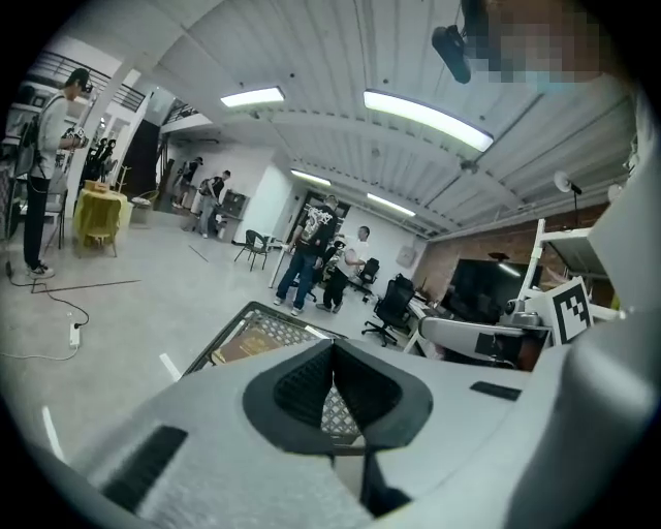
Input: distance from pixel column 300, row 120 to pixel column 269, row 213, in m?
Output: roughly 2.745 m
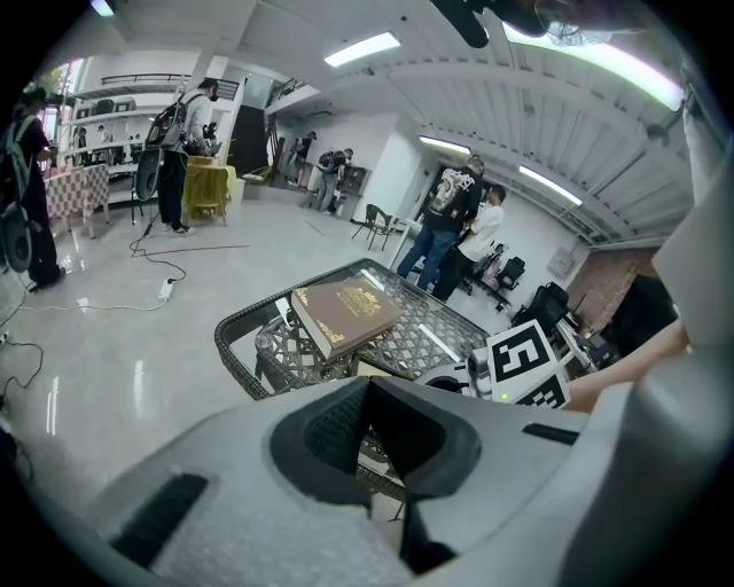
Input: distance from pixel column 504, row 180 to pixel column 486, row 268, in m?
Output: roughly 2.499 m
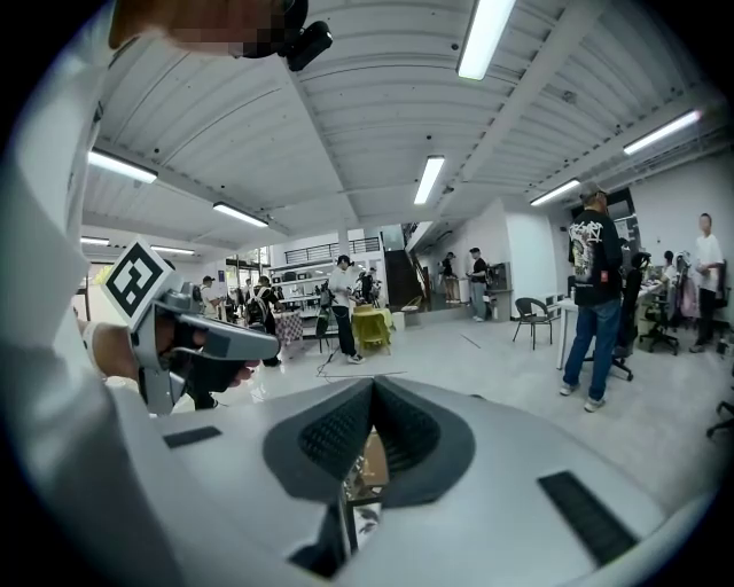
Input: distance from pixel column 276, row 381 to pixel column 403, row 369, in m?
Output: roughly 1.691 m
